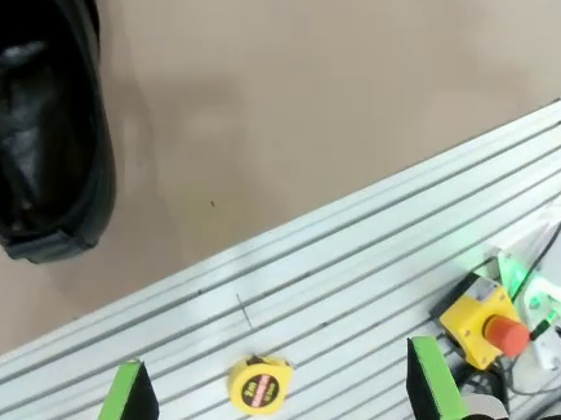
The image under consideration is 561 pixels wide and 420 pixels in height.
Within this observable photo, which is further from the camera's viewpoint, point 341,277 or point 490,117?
point 341,277

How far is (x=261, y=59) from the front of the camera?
267mm

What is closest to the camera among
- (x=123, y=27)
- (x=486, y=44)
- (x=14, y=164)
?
(x=14, y=164)

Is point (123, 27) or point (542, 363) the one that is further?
point (542, 363)

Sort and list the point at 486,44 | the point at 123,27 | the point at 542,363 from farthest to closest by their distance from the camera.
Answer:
the point at 542,363, the point at 486,44, the point at 123,27

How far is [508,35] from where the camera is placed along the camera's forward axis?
322 millimetres

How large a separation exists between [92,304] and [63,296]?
0.02m

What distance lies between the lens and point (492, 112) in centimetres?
32.9

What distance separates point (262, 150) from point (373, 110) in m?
0.08

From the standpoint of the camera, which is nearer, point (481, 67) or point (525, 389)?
point (481, 67)

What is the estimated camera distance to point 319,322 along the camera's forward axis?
472 millimetres

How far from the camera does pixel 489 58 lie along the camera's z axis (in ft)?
1.05

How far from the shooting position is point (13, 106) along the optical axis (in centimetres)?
16.8

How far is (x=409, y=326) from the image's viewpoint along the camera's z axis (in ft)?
1.67

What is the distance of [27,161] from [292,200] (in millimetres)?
163

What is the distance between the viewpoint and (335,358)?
487 mm

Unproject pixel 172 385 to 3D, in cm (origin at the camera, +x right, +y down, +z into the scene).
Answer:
(-10.7, 17.4, 43.4)

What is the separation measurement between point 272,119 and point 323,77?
1.64 inches

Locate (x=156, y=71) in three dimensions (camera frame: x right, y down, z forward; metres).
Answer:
(-0.069, -0.078, 0.249)

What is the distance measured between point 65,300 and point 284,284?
23.8 cm

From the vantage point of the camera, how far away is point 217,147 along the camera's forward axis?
269mm

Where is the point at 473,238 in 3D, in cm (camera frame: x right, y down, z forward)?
(22.7, 3.3, 51.7)

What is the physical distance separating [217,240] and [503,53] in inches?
10.15
